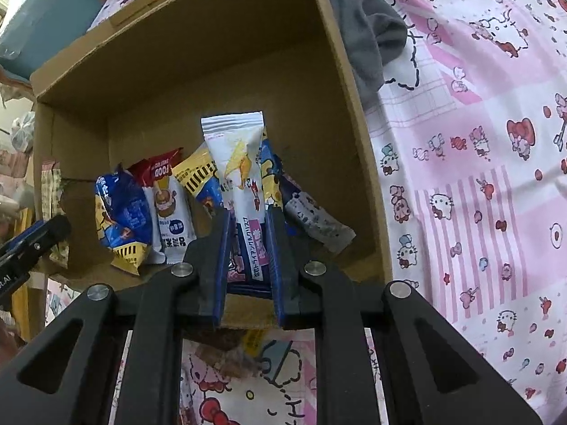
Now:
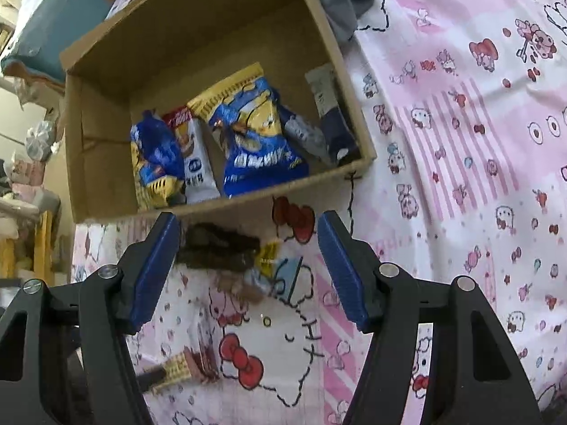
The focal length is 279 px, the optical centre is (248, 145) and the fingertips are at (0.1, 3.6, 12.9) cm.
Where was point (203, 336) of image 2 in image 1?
[183, 399]
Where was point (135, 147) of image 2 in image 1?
[101, 202]
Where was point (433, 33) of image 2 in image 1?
[470, 103]
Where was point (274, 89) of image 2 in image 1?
[278, 157]
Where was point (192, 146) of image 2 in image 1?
[173, 205]
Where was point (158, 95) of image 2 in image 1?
[141, 135]
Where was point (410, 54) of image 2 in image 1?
[440, 125]
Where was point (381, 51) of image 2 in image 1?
[407, 115]
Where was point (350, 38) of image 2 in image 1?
[373, 95]
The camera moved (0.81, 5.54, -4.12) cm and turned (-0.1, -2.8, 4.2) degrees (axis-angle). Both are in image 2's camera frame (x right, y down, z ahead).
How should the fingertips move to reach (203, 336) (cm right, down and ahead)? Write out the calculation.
In image 1: (183, 399)
Lens distortion: too large to triangulate
Depth by eye: about 21.0 cm
Right of the camera: about -4.1 cm
Down from the camera: about 17.5 cm
Offset = (right, down, depth) - fingertips = (-4.1, 17.5, 21.0) - (0.1, 3.6, 12.9) = (-4.2, 13.9, 8.1) cm
Between the fingers? no
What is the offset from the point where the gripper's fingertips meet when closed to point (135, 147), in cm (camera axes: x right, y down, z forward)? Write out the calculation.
In image 1: (101, 202)
Lens distortion: too large to triangulate
Depth by eye: about 26.6 cm
Right of the camera: about -11.3 cm
Down from the camera: about 0.1 cm
Offset = (right, down, depth) - fingertips = (-11.3, 0.1, 26.6) - (0.1, 3.6, 12.9) = (-11.4, -3.5, 13.7) cm
Between the fingers? no
